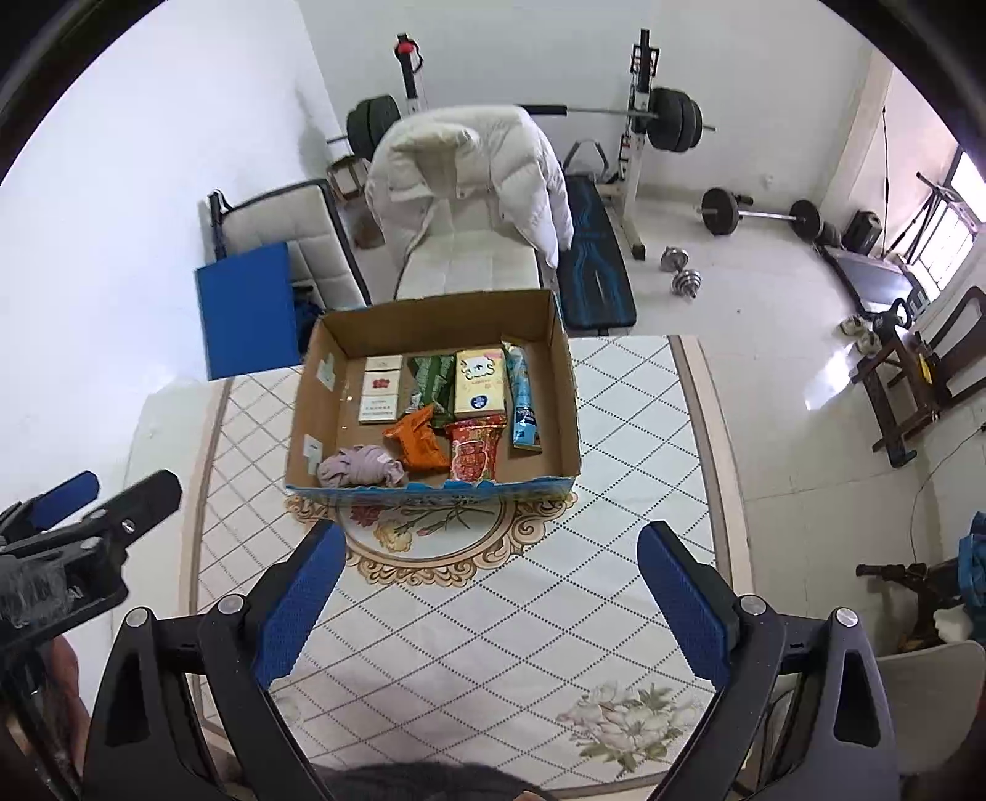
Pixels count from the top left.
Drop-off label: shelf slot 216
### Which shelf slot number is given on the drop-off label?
The drop-off label gives shelf slot 216.

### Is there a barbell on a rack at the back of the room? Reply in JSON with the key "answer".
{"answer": "yes"}

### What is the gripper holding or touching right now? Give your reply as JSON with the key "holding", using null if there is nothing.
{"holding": null}

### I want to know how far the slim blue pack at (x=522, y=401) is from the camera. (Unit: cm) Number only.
49.2

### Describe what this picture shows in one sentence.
An open gripper faces a table with a patterned cloth and an open box of small packaged items, with chairs and weightlifting equipment in the room behind.

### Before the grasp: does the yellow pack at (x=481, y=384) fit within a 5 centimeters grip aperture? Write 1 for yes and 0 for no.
0

